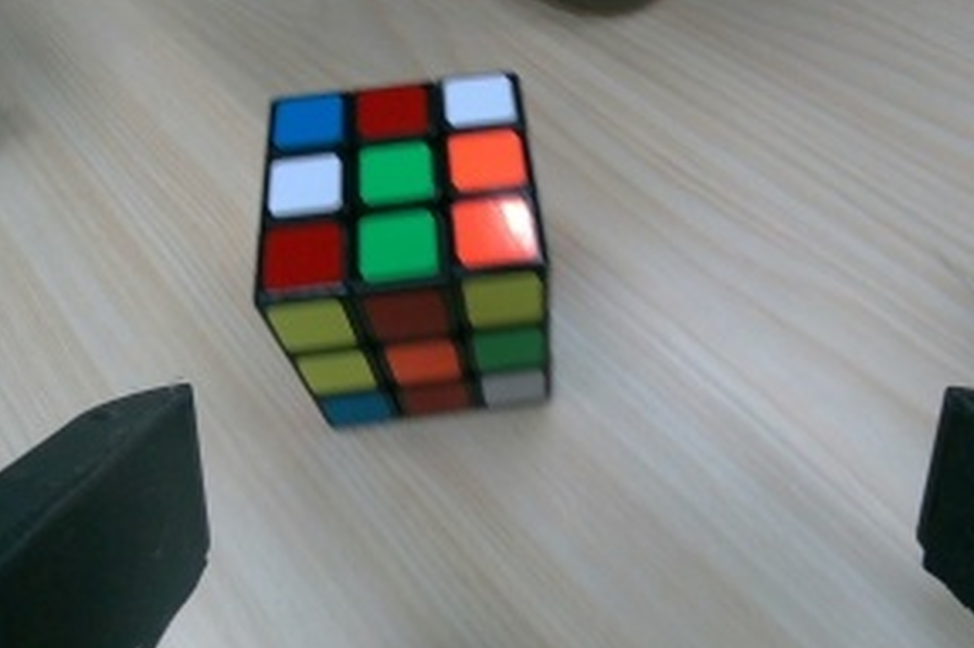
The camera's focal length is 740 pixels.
Not the length, the width: how wide is the cube, in centimetres? Format: JSON
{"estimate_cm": 5.4}

